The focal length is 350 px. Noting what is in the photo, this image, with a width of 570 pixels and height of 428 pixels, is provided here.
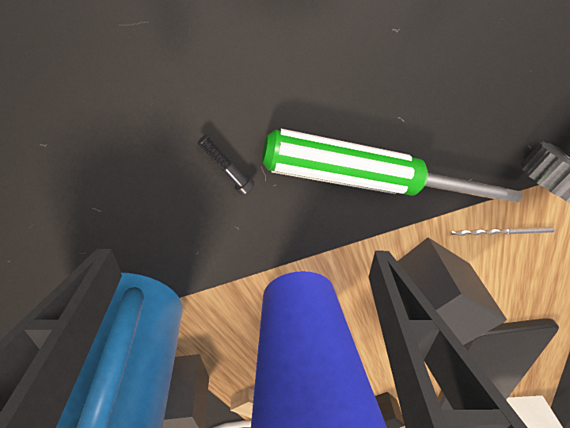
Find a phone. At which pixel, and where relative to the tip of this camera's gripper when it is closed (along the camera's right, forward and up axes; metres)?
[509,352], offset (0.201, 0.179, -0.100)

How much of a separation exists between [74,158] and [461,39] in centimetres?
17.2

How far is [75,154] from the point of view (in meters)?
0.155

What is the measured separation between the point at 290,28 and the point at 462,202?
131 millimetres

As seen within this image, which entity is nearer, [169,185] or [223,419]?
[169,185]

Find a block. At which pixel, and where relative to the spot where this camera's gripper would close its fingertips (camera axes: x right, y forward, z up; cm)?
(453, 290), offset (9.9, 6.6, -2.3)

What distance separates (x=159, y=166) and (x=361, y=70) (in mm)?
100

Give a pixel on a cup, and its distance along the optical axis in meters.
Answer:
(309, 361), 0.164 meters

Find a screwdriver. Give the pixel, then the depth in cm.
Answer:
(362, 166), 15.0 cm

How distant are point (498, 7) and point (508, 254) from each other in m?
0.152

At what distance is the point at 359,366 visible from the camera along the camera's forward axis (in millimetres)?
174

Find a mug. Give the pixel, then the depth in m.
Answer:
(142, 364), 0.173 m

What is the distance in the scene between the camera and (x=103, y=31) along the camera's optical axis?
0.411 ft

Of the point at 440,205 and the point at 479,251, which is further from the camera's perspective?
the point at 479,251

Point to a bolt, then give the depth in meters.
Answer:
(226, 166), 0.157 meters

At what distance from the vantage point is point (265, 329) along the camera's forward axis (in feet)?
0.637

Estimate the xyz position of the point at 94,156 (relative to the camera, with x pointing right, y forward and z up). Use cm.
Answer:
(-8.6, 15.6, 2.6)

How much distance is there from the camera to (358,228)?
0.197m

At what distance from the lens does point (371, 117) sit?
0.155 m

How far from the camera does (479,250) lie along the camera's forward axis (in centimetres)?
21.7

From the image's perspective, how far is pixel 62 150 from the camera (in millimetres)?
153

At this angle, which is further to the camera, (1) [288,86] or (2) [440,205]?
(2) [440,205]

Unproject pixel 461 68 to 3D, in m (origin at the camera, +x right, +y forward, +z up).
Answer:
(0.074, 0.144, 0.061)
